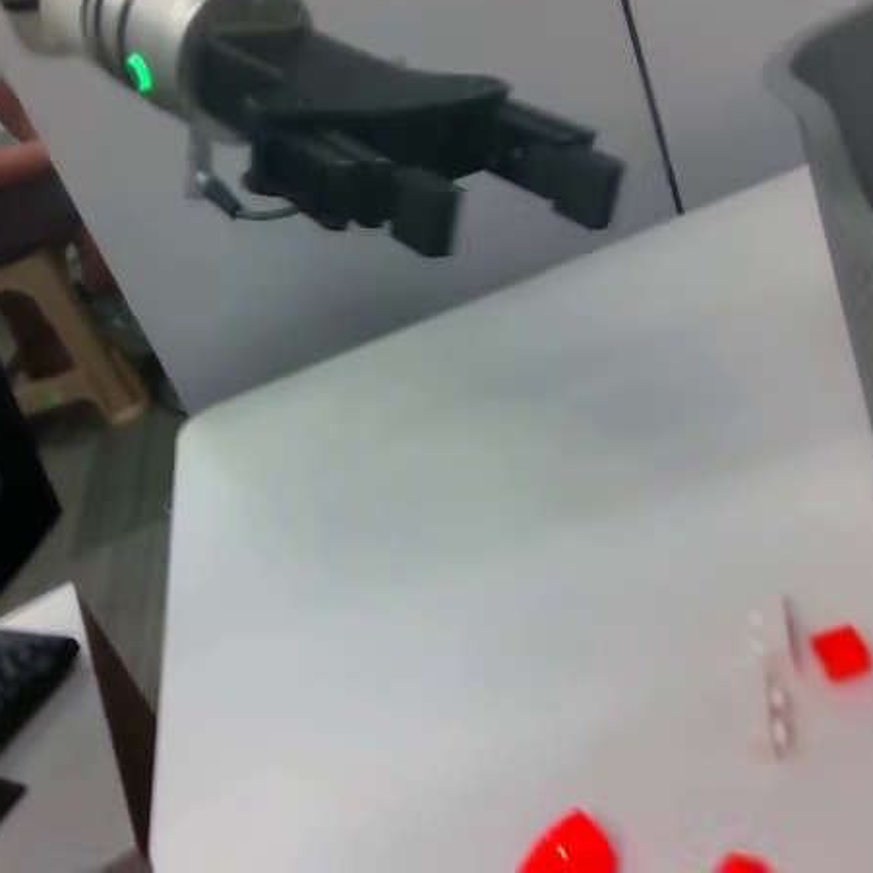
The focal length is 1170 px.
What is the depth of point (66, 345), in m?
2.482
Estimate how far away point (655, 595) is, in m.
0.493
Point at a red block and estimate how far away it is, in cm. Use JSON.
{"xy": [842, 651], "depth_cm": 42.1}
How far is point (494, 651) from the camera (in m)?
0.506
